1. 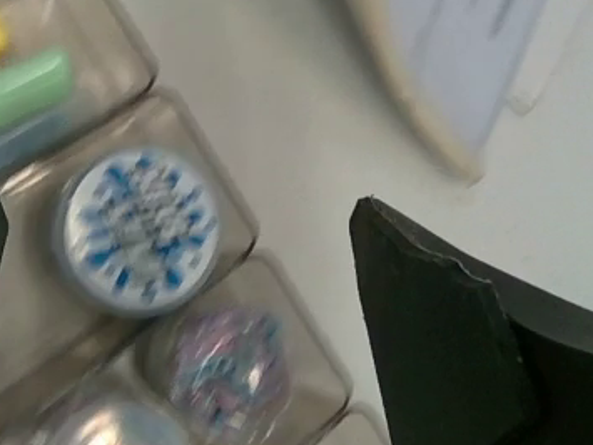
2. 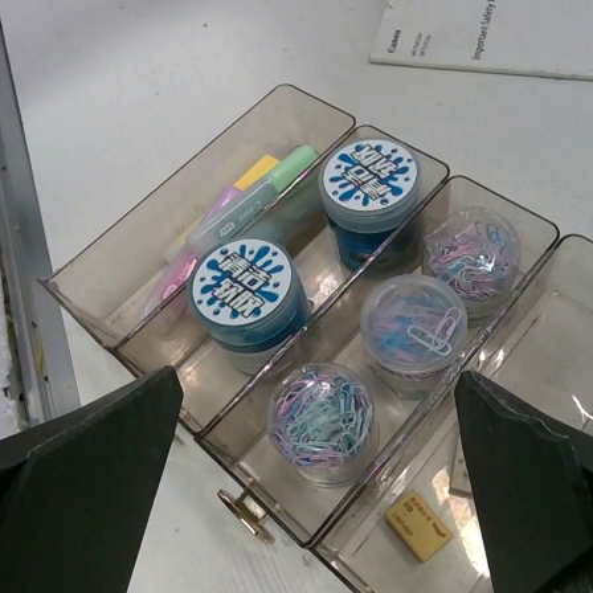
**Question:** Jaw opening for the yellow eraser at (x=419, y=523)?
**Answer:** 2 cm wide.

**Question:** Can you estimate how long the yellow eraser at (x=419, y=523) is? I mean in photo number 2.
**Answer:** About 3 cm.

